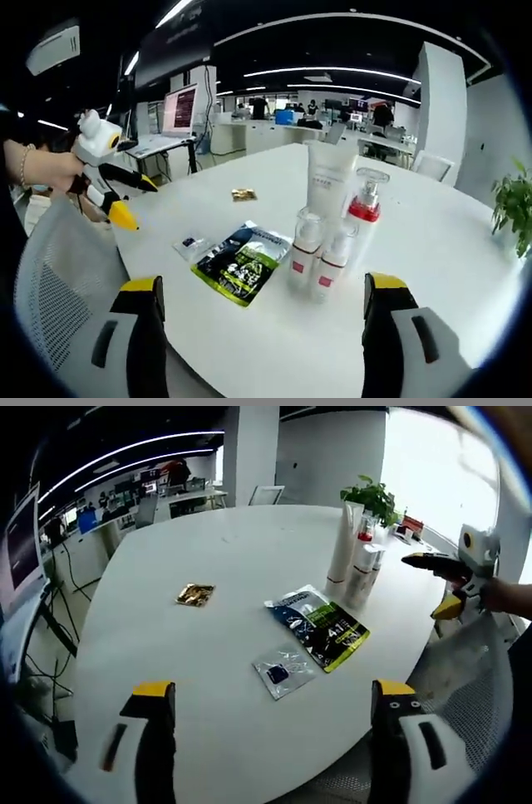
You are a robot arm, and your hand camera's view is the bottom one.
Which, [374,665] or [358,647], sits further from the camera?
[358,647]

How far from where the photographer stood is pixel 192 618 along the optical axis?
278 mm

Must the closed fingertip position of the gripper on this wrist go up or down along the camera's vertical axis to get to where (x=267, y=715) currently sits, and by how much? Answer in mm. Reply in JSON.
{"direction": "down", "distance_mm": 77}

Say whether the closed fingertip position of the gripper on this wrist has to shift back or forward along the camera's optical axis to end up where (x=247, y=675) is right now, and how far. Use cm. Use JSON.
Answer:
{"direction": "forward", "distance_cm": 8.5}

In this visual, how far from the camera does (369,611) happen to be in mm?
311

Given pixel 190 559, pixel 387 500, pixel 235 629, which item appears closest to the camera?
pixel 235 629

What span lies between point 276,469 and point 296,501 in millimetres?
895

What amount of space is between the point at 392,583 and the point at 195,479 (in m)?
4.193

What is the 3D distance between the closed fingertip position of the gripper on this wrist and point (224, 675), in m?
0.107

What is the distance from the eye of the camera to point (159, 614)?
277 millimetres

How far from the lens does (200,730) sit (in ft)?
0.484

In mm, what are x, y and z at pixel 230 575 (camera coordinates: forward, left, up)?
(379, 86, 63)

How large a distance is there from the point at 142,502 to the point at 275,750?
2363mm

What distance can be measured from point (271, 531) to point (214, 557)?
0.282 m

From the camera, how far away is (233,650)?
9.34 inches

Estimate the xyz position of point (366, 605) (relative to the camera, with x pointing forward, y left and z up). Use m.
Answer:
(0.329, -0.206, -0.001)

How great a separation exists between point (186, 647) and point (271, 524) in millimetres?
625

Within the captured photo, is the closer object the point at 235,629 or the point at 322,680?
the point at 322,680

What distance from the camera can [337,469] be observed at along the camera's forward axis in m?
2.048

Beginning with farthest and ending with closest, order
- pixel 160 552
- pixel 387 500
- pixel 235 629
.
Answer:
pixel 387 500 → pixel 160 552 → pixel 235 629

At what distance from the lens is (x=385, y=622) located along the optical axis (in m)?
0.292

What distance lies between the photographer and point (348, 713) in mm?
169

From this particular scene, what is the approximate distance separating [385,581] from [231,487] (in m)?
2.871

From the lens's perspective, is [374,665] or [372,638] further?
[372,638]

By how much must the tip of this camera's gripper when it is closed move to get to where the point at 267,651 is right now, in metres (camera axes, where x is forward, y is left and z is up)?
(0.116, 0.000, -0.015)

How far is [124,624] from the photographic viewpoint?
24.9 cm

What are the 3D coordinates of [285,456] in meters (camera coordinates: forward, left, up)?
(2.598, -0.329, 3.003)
